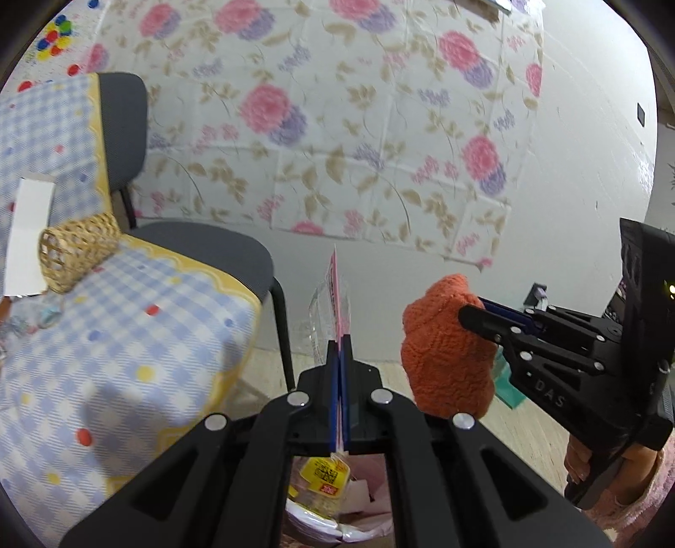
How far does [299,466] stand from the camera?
0.38m

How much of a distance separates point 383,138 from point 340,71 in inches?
6.88

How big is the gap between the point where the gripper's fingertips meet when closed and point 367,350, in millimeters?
708

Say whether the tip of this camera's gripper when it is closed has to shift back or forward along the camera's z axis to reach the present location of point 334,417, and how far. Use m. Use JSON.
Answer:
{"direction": "back", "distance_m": 0.058}

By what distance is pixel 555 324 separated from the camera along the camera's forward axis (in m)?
0.13

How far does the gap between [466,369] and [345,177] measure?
1.544ft

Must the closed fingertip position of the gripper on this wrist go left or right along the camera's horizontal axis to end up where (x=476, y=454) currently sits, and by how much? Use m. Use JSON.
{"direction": "right", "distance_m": 0.036}

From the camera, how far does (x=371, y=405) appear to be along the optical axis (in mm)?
74

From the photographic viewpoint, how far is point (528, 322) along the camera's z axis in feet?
0.47

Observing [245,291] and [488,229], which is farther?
[488,229]

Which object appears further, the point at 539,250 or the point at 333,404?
the point at 539,250

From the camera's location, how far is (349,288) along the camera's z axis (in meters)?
0.68

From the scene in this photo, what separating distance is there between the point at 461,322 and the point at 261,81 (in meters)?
0.56

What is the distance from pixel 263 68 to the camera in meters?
0.39

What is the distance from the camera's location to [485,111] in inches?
17.00

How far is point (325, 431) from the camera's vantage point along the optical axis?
0.220ft

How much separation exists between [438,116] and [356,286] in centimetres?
46.7

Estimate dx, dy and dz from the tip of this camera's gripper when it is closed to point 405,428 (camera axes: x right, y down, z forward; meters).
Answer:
(0.019, 0.005, -0.069)

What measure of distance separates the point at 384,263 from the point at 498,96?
0.53m

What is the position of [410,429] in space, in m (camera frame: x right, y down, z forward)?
(0.020, 0.040, 0.061)

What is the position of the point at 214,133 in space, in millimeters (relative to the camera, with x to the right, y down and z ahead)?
(-271, -333, 458)

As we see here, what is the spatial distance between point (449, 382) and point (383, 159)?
0.48m

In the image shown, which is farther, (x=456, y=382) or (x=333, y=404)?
(x=456, y=382)

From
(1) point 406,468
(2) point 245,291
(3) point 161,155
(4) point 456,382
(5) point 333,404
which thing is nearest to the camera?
(1) point 406,468

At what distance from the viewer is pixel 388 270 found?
65.6 cm

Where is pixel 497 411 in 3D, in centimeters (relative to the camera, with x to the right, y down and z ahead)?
(56.2, 44.3, 70.3)

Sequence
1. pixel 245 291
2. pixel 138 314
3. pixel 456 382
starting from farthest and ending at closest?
pixel 245 291 → pixel 138 314 → pixel 456 382
